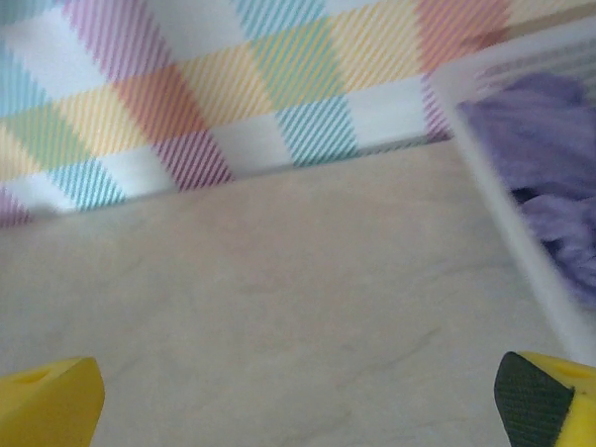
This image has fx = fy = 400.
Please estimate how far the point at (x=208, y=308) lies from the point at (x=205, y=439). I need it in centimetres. around 12.6 centimeters
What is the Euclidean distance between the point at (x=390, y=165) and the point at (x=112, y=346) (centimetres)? around 36.8 centimeters
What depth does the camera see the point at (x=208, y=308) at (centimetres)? around 40.7 centimeters
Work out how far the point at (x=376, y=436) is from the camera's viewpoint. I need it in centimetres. around 28.2 centimeters
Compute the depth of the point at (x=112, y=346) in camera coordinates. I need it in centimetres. around 41.1 centimeters
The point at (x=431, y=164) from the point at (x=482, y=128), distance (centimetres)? around 11.4 centimeters
